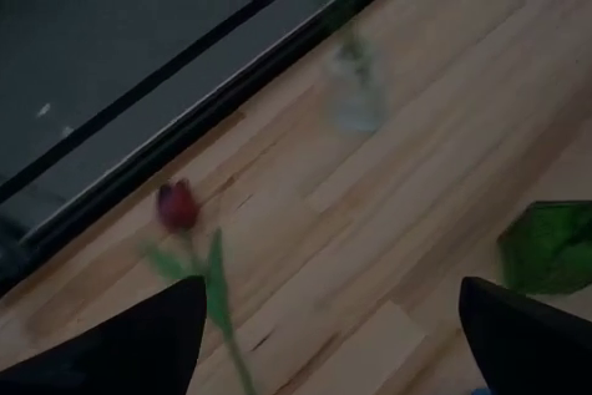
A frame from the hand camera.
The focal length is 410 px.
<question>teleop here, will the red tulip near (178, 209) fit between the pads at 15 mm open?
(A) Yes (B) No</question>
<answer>B</answer>
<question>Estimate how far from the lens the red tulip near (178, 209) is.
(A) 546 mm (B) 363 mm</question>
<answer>B</answer>
